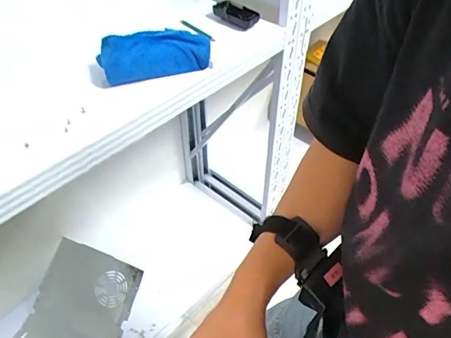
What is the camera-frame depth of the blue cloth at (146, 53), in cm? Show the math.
Edge pixels: (97, 63), (210, 42)
True span parallel to the image plane ~ 20.7 cm
Span in pixels = sqrt((210 - 97)**2 + (63 - 42)**2) = 115 px
Focal length ~ 400 px
Distance = focal length * true span / span in pixels = 400 * 20.7 / 115 = 72.0 cm
